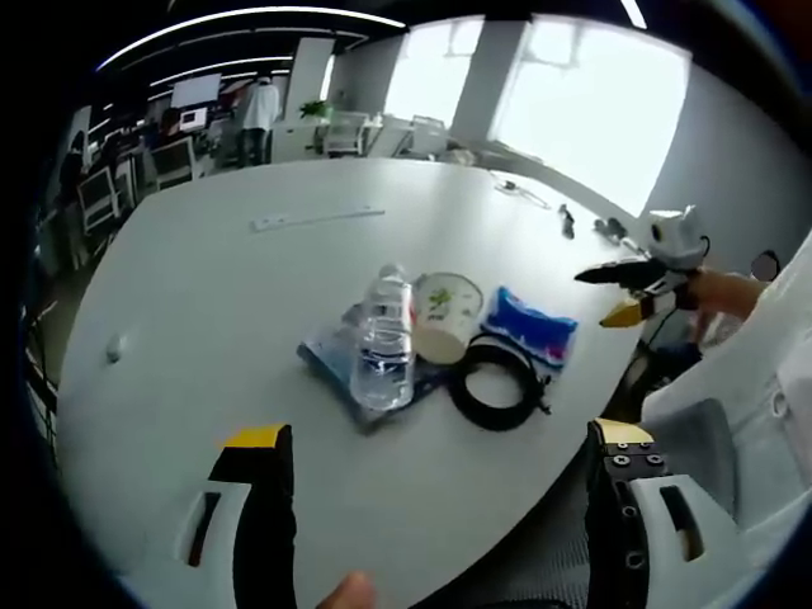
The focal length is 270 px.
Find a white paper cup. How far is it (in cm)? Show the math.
Location: (449, 301)
Endpoints: (446, 363), (449, 273)
Span in pixels = √((449 − 446)² + (363 − 273)²) = 90 px
True span ≈ 9.6 cm
Distance from the camera = focal length × true span ÷ span in pixels = 270 × 9.6 ÷ 90 = 28.8 cm
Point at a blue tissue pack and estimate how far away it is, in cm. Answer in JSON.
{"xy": [539, 333], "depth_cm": 35.0}
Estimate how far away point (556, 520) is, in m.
0.179
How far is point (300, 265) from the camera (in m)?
0.367
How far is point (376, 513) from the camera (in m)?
0.166
